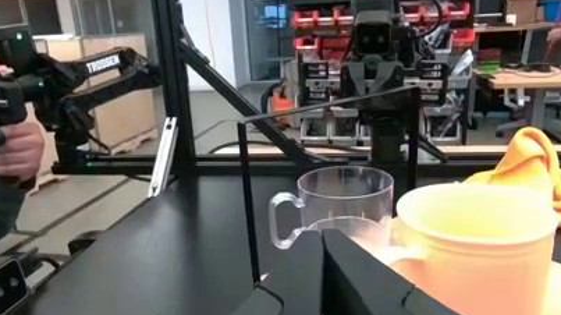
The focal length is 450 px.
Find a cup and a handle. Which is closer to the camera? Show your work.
Cup: at (493, 275), depth ≈ 23.3 cm
Handle: at (283, 197), depth ≈ 33.4 cm
Comparison: 23.3 < 33.4
Closer to the camera: cup
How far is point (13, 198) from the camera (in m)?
0.679
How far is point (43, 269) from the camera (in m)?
0.509
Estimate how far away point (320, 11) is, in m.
2.224
